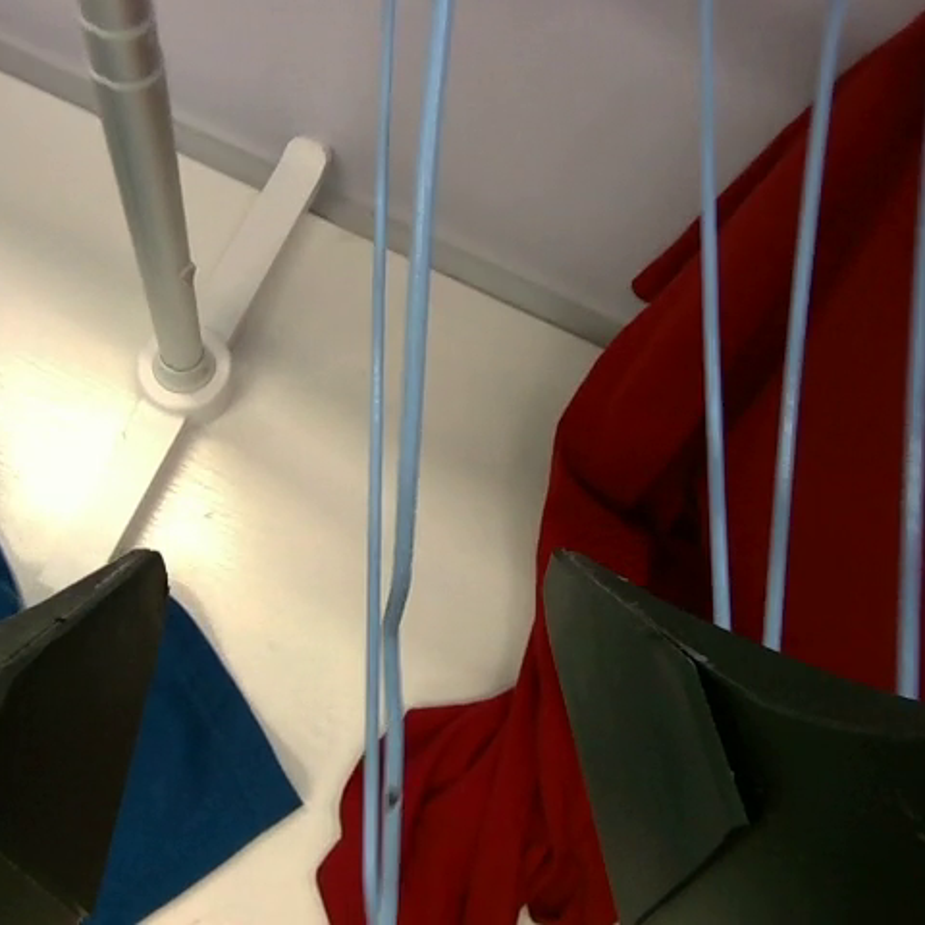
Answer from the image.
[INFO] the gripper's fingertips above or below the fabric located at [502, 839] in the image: above
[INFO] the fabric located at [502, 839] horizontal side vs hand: right
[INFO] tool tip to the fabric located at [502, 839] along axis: 2.3 centimeters
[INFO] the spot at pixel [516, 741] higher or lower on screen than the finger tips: lower
